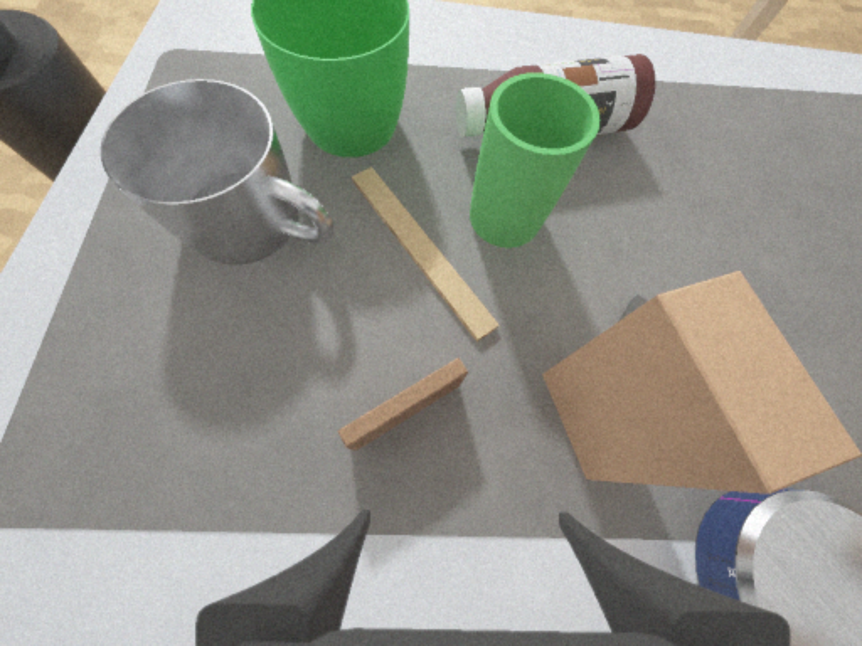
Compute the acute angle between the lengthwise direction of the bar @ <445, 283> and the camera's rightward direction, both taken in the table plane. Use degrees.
55
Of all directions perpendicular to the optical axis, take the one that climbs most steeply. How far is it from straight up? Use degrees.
69
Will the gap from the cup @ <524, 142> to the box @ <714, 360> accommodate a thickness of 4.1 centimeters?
Yep
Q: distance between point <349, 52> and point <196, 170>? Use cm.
14.1
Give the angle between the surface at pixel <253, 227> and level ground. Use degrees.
86
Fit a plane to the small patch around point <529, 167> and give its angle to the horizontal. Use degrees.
90
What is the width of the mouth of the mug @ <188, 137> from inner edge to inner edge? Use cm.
8.1
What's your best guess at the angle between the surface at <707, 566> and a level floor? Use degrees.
90
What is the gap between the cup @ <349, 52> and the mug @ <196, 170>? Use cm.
2.5
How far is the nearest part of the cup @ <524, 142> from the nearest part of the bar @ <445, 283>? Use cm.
3.2
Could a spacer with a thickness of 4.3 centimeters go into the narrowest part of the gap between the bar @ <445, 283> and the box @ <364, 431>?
Nope
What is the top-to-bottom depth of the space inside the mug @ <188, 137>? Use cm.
6.4
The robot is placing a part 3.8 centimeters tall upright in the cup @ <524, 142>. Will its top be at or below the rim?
Yep
